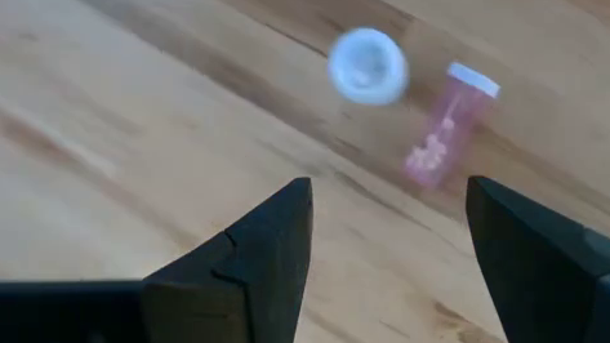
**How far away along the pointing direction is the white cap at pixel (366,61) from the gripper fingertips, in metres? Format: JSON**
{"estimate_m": 0.076}

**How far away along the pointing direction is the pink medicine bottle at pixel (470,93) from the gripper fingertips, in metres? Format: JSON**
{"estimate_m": 0.124}

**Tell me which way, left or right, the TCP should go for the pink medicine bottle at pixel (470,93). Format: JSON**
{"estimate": "right"}

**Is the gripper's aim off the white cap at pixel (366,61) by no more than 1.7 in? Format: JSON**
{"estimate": true}

